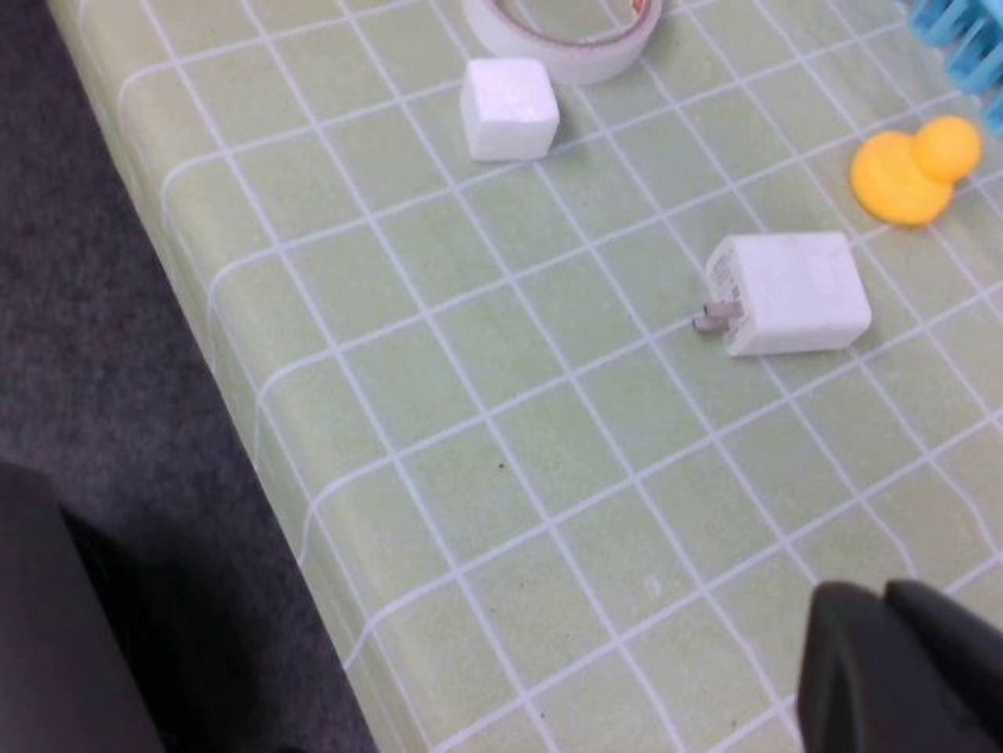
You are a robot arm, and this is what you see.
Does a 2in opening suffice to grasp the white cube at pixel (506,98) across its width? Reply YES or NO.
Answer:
YES.
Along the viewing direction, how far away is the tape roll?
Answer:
About 16in.
